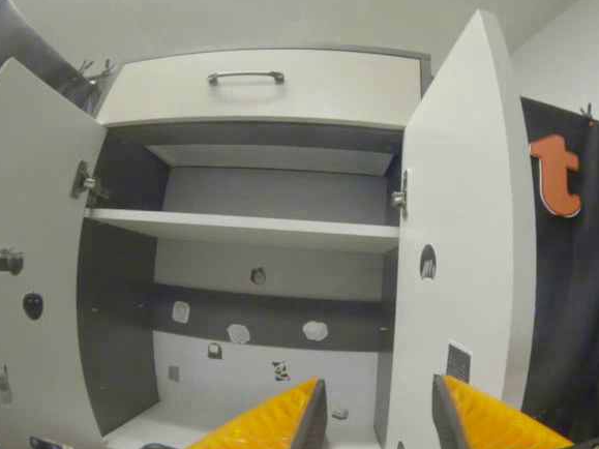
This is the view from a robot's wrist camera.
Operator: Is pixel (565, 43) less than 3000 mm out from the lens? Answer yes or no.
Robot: yes
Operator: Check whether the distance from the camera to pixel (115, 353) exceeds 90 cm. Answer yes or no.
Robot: no
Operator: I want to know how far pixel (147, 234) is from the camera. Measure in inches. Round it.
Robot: ~24 in
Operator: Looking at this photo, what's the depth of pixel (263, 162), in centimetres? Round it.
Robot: ~66 cm
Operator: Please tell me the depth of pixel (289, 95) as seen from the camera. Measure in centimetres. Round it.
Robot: ~43 cm
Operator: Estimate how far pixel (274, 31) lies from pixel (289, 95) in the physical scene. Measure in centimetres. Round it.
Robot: ~207 cm
